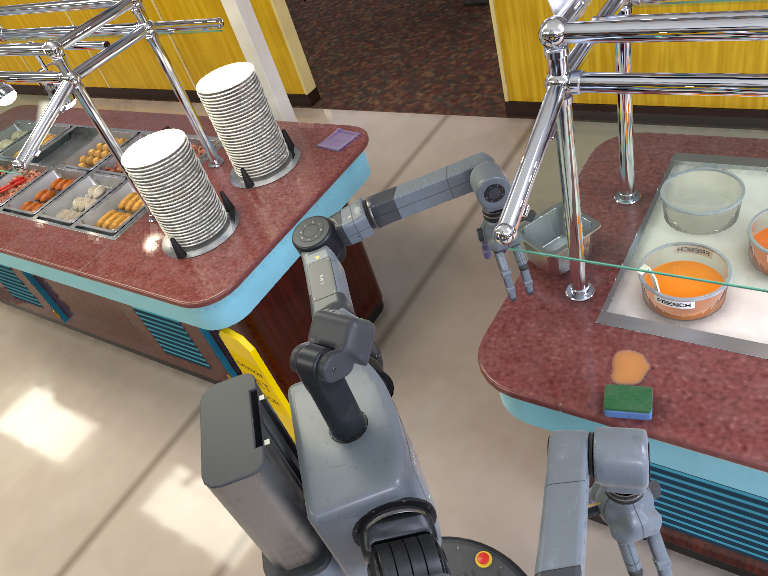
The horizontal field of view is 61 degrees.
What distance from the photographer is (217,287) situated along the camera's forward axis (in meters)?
2.110

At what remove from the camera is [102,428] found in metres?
3.016

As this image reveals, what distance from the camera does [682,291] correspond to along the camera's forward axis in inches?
61.58

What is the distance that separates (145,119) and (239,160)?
1.121m

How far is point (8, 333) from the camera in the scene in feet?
12.438

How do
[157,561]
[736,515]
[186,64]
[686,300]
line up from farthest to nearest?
[186,64] → [157,561] → [736,515] → [686,300]

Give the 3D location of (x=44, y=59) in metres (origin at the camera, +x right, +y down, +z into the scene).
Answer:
(-3.309, -2.227, 6.405)

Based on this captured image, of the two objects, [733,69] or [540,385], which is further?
[733,69]

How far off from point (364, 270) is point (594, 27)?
181.9cm

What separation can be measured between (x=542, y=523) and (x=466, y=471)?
155.7 cm

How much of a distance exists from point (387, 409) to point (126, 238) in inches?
68.74

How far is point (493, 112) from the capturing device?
13.576 feet

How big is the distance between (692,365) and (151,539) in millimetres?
2051

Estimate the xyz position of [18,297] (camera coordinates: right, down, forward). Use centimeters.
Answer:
(-200.0, 5.2, 359.6)

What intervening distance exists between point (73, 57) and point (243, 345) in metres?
5.197

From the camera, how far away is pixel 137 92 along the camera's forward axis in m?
5.957

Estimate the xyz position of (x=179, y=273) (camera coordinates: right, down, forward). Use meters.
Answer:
(-0.693, -0.049, 2.227)

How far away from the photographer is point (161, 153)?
2132 millimetres

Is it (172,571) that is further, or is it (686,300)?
(172,571)

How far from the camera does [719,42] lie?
10.335ft

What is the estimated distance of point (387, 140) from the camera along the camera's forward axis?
166.99 inches

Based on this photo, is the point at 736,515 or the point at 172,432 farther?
the point at 172,432

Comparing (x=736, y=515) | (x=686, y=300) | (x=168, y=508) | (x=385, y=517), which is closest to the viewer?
(x=385, y=517)
